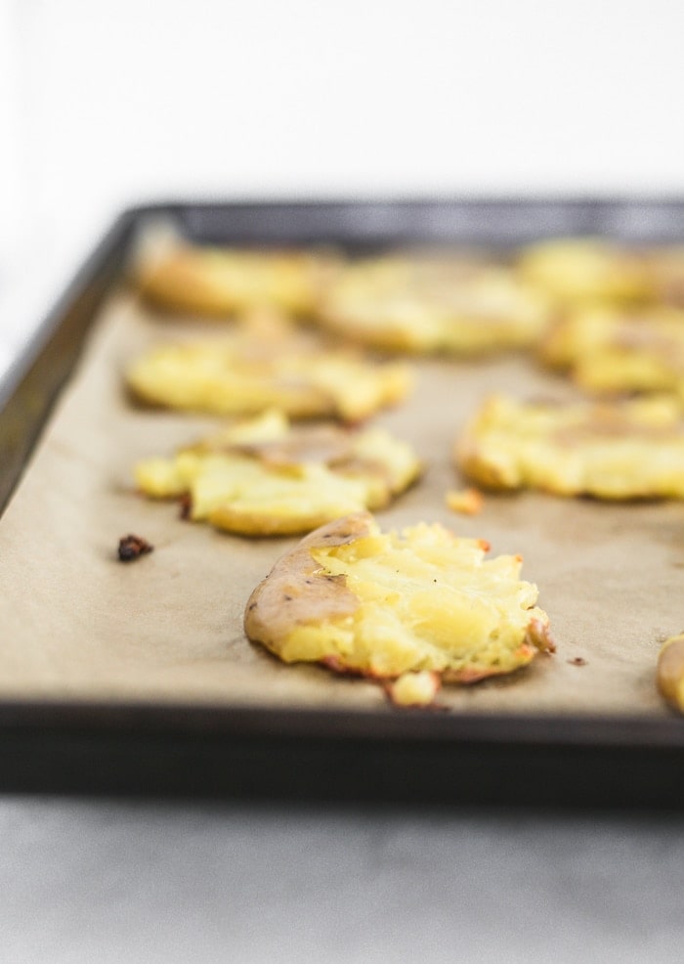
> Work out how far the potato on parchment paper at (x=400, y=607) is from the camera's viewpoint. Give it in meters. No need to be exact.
It's 0.41 meters away.
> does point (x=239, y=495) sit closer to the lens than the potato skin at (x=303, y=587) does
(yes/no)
No.
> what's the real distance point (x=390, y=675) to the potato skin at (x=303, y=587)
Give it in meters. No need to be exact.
The distance is about 0.04 meters.
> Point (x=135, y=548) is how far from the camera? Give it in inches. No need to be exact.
Somewhere near 18 inches.
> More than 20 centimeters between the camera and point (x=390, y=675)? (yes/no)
Yes.
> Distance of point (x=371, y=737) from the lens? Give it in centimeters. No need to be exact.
The camera is 35 centimeters from point (x=371, y=737).
